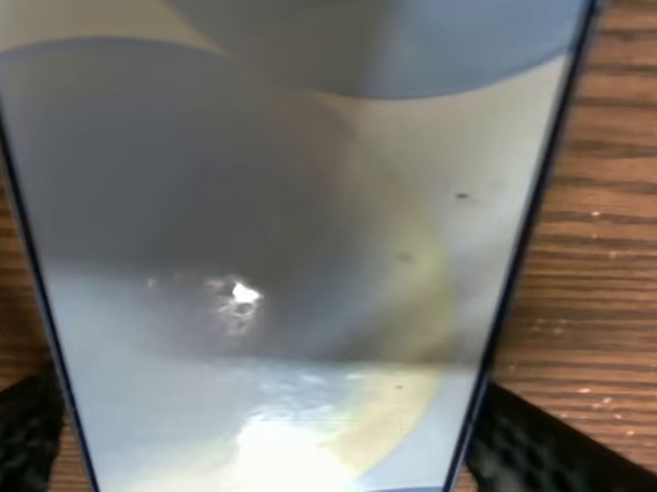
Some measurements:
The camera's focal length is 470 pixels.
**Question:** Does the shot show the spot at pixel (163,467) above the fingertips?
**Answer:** No.

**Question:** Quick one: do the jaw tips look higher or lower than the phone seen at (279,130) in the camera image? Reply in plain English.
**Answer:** The jaw tips are lower in the camera image.

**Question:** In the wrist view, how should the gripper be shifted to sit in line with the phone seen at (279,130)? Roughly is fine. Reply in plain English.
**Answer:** The sideways and vertical offset from the gripper's axis to the phone seen at (279,130) is 0 cm right and 6 cm up.

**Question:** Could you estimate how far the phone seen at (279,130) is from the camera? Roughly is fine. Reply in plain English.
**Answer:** The photo places the phone seen at (279,130) at a depth of 6 cm.

